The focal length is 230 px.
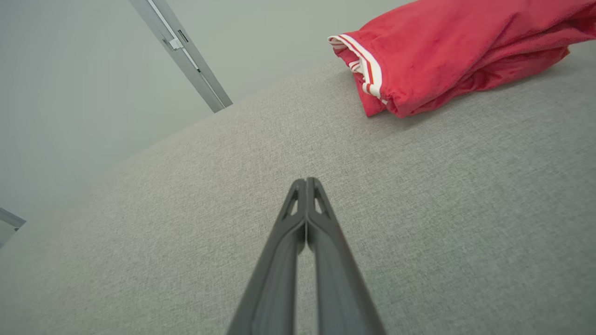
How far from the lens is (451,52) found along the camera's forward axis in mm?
201

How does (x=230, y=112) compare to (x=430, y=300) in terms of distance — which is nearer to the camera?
(x=430, y=300)

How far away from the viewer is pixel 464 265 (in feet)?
0.45

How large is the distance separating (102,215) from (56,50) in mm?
605

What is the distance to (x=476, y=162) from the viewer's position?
0.17m

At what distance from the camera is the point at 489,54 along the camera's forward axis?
19.6 cm

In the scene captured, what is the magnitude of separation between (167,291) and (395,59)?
1.012 ft

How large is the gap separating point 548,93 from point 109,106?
980 millimetres

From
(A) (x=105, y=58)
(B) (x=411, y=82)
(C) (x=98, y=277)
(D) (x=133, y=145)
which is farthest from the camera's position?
(D) (x=133, y=145)

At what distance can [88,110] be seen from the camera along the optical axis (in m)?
0.72

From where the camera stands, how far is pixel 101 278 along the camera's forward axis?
0.792 feet

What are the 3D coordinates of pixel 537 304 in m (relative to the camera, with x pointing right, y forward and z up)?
(0.129, 0.114, -0.074)

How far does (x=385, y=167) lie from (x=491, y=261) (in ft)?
0.31

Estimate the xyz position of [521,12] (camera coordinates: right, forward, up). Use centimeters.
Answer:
(19.1, 18.3, 13.1)

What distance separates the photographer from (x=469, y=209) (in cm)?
15.4

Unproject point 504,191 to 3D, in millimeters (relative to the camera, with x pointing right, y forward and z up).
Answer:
(142, 152, -17)

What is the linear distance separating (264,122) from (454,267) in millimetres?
266

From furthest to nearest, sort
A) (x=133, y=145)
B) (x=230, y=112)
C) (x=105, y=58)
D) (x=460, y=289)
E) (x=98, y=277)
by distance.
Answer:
(x=133, y=145)
(x=105, y=58)
(x=230, y=112)
(x=98, y=277)
(x=460, y=289)

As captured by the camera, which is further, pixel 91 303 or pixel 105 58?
pixel 105 58

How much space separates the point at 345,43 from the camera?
288 mm

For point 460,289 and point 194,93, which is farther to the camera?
point 194,93

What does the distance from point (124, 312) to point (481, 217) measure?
0.30 meters

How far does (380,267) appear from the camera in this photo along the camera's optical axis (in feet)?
0.50
